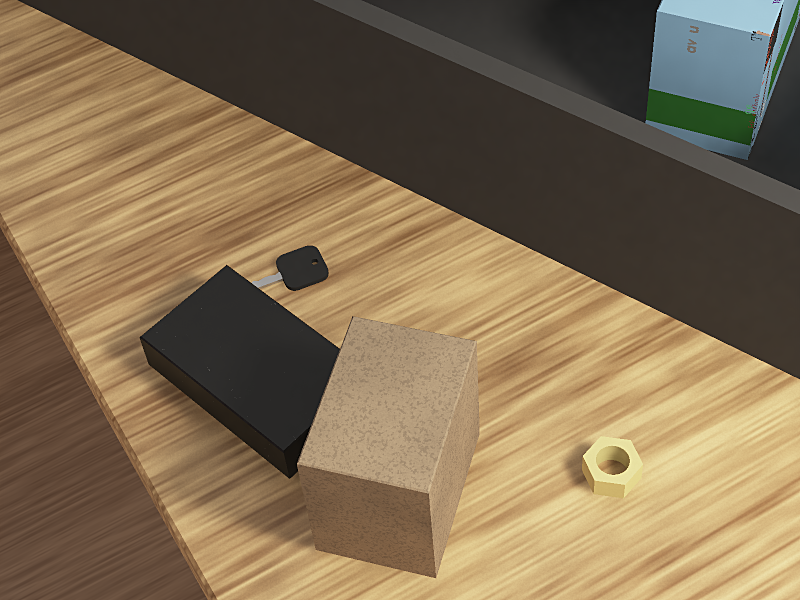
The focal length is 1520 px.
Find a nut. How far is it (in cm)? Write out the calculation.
Location: (616, 453)
Endpoints: (582, 463), (641, 471)
Span in the image = √((641 - 582)² + (471 - 463)²) = 60 px
Actual span ≈ 2.9 cm
Distance from the camera = focal length · actual span / span in the image = 1520 · 2.9 / 60 = 73.5 cm
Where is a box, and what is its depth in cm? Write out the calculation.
Location: (391, 446)
Endpoints: (355, 558), (423, 330)
Span in the image = √((423 - 355)² + (558 - 330)²) = 238 px
Actual span ≈ 11.6 cm
Distance from the camera = focal length · actual span / span in the image = 1520 · 11.6 / 238 = 74.1 cm
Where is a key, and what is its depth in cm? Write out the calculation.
Location: (298, 269)
Endpoints: (255, 285), (323, 260)
Span in the image = √((323 - 255)² + (285 - 260)²) = 72 px
Actual span ≈ 4.1 cm
Distance from the camera = focal length · actual span / span in the image = 1520 · 4.1 / 72 = 86.6 cm
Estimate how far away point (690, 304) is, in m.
0.796
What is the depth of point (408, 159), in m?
0.856
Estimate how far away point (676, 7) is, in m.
0.812
